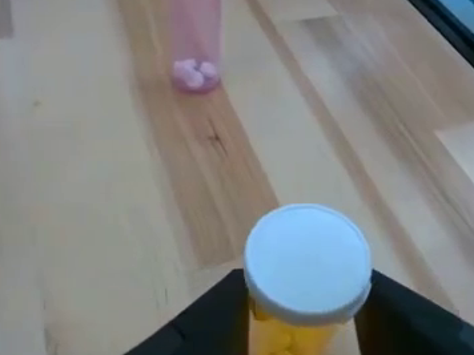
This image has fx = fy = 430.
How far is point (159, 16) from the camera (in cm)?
23.8
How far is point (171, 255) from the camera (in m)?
0.15
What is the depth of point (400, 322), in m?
0.08
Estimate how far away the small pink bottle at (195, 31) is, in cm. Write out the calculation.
Actual size ≈ 2.2 cm
Edges: (169, 31), (220, 31)
Apparent size = 220 - 169 = 51 px
Distance from the camera = focal length × actual size / apparent size = 430 × 2.2 / 51 = 18.5 cm
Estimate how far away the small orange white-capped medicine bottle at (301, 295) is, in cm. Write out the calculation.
Actual size ≈ 2.3 cm
Edges: (250, 295), (368, 295)
Apparent size = 368 - 250 = 118 px
Distance from the camera = focal length × actual size / apparent size = 430 × 2.3 / 118 = 8.4 cm
